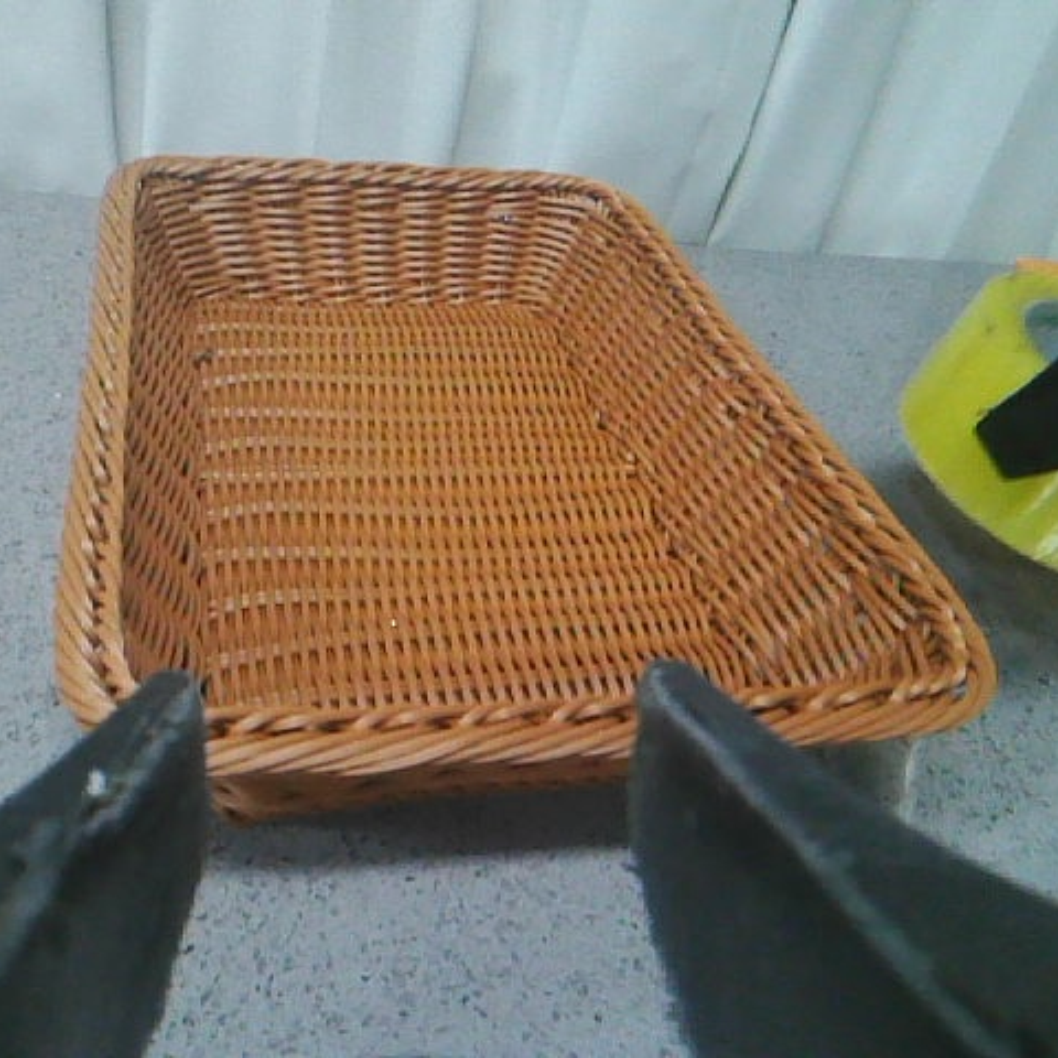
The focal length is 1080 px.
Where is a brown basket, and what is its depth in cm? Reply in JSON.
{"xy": [439, 441], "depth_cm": 43.3}
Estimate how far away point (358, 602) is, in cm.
35.4
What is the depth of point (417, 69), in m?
0.574
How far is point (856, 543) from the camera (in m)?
0.334
